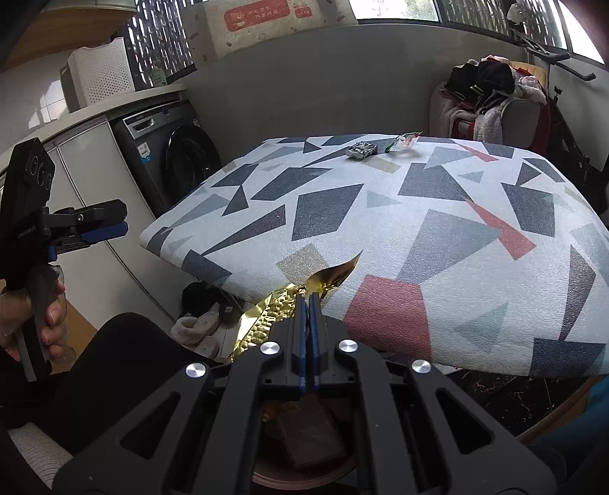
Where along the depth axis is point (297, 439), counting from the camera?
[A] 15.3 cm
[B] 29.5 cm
B

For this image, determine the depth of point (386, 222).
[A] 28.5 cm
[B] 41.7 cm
A

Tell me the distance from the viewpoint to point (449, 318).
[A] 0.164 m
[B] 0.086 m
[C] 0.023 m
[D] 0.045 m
A

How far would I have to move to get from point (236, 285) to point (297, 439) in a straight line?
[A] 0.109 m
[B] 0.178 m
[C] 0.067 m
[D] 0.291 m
D

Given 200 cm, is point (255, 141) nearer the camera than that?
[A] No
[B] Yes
B

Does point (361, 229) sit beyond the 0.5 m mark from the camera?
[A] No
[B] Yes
A

